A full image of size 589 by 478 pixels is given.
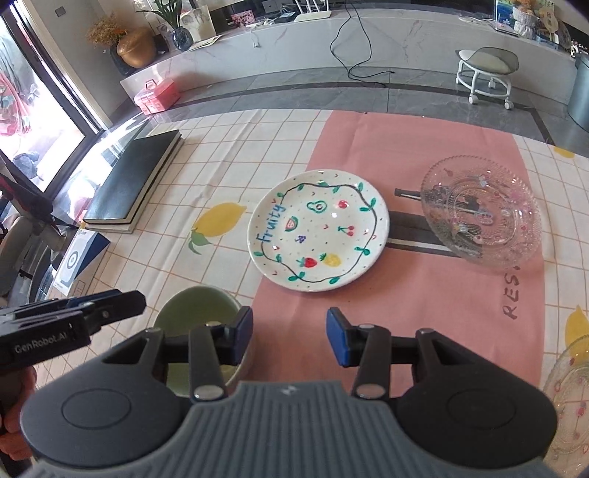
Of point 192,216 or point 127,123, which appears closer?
point 192,216

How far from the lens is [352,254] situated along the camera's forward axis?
258 mm

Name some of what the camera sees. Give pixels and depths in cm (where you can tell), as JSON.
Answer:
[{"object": "clear glass plate", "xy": [482, 210]}, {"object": "pink mat", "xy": [423, 154], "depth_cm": 30.7}]

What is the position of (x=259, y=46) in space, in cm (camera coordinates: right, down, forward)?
(-17.6, -115.1, 127.4)

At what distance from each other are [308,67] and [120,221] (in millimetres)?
1421

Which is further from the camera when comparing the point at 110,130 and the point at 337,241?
the point at 110,130

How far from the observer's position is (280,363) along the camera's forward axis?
231mm

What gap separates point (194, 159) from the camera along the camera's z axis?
1.399ft

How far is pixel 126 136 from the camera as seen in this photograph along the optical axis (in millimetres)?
1647

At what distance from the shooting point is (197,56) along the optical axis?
1.403m

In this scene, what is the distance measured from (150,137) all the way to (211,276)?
1.196 feet

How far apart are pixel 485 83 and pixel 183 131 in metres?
1.351

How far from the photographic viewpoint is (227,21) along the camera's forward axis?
1.355 metres

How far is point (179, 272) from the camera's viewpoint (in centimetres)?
31.2

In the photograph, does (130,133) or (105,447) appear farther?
(130,133)

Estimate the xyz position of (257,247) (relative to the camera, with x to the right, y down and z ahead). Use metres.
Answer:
(-0.034, 0.000, 0.287)

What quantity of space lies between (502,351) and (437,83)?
132.0cm

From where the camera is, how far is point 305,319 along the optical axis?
0.808 ft
